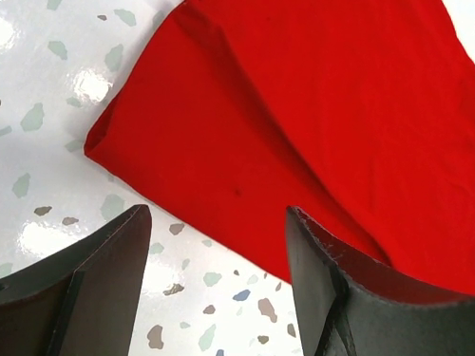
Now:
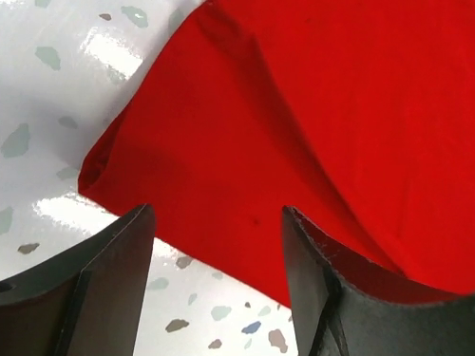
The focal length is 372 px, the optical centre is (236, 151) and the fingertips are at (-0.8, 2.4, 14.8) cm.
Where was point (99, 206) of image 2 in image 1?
[102, 171]
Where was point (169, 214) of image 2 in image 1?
[160, 181]
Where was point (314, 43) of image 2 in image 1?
[275, 37]
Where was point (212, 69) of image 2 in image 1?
[190, 58]
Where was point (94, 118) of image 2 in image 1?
[95, 99]
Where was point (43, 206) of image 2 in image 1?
[54, 174]
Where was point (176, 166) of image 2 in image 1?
[164, 140]
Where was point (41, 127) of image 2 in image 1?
[52, 106]
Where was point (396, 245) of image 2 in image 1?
[370, 220]
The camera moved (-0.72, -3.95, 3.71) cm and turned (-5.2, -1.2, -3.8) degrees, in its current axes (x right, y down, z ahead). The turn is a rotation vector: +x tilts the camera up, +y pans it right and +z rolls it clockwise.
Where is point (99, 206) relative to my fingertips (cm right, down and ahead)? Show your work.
Match in image 1: (102, 171)
Lens distortion: small
With the camera's turn undone = (102, 171) rotated by (5.2, 1.2, 3.8) degrees = (111, 129)
Parallax in y = 129 − 206 = -77 px
Pixels from centre = 129 − 151 = -22 px
Depth = (focal length × move down − pixels from centre × move ahead) / parallax = (372 × (-3.95) − (-22) × 3.71) / (-77) = (-1469.4 − (-81.62)) / (-77) = -1387.78 / (-77) = 18.0 cm
Right of the camera = (x − centre x) × depth / focal length = (99 − 236) × 18.0 / 372 = -6.6 cm
Down from the camera = (y − centre y) × depth / focal length = (206 − 151) × 18.0 / 372 = 2.7 cm
Offset = (right, down, depth) − fingertips = (-6.6, 2.7, 18.0) − (-0.8, 2.4, 14.8) = (-5.8, 0.3, 3.2) cm
Would the fingertips close on that exact spot? no
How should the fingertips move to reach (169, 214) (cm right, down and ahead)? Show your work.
Match in image 1: (160, 181)
Lens distortion: small
With the camera's turn undone = (160, 181) rotated by (5.2, 1.2, 3.8) degrees = (168, 142)
Parallax in y = 142 − 214 = -72 px
Pixels from centre = 142 − 151 = -9 px
Depth = (focal length × move down − pixels from centre × move ahead) / parallax = (372 × (-3.95) − (-9) × 3.71) / (-72) = (-1469.4 − (-33.39)) / (-72) = -1436.01 / (-72) = 19.9 cm
Right of the camera = (x − centre x) × depth / focal length = (169 − 236) × 19.9 / 372 = -3.6 cm
Down from the camera = (y − centre y) × depth / focal length = (214 − 151) × 19.9 / 372 = 3.4 cm
Offset = (right, down, depth) − fingertips = (-3.6, 3.4, 19.9) − (-0.8, 2.4, 14.8) = (-2.8, 1.0, 5.1) cm
Would the fingertips close on that exact spot? no
